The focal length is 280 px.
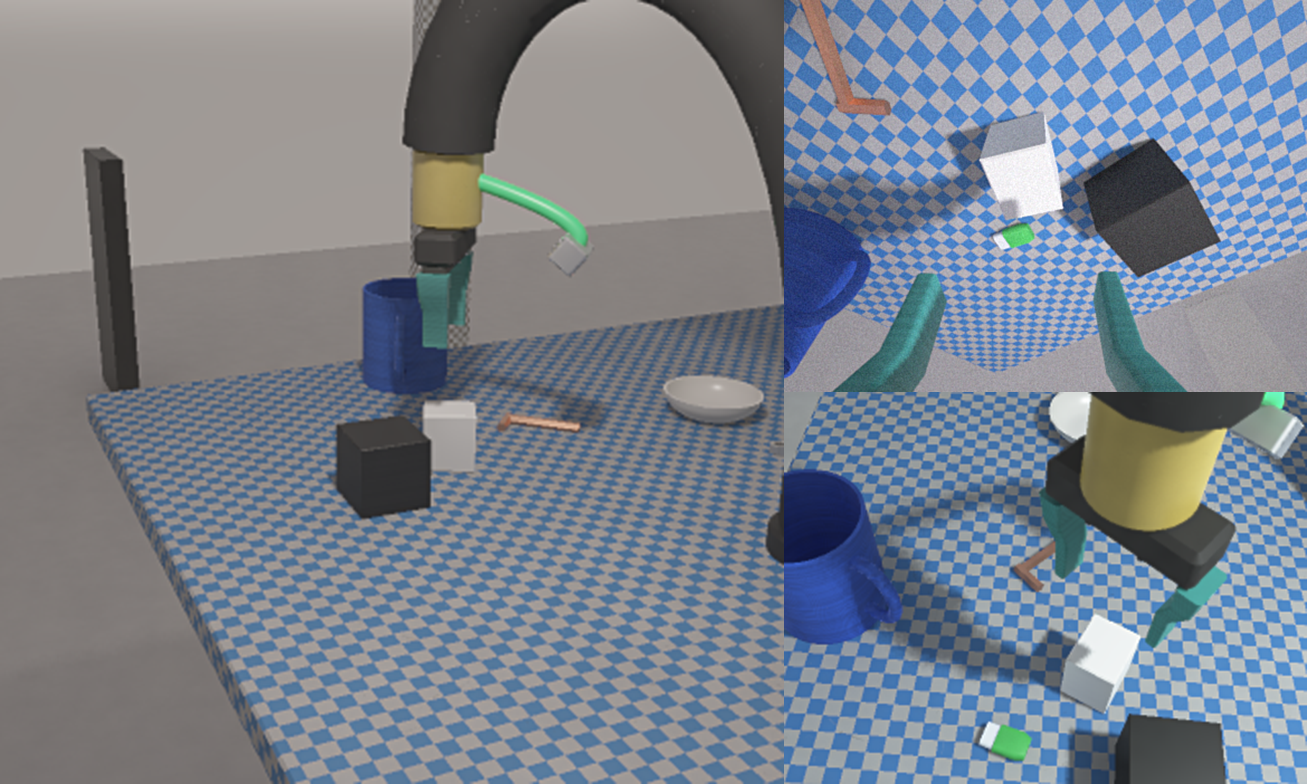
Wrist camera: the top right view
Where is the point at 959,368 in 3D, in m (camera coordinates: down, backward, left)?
(1.572, -2.361, 0.778)

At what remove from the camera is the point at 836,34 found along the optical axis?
0.533 ft

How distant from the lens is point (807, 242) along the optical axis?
213 mm

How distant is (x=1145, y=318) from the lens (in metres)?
1.951

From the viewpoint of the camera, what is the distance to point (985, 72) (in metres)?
0.177

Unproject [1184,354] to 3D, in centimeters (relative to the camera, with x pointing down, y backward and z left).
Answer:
(137.1, -230.6, -118.7)

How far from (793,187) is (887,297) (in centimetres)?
15.4

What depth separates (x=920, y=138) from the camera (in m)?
0.200

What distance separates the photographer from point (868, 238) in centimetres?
25.3

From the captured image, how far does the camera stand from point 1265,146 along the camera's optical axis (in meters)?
0.214

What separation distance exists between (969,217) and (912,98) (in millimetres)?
104

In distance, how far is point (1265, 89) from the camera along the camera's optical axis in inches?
7.49

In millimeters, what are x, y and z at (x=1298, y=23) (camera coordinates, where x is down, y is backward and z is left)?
(-98, -170, -145)

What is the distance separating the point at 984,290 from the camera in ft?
0.998
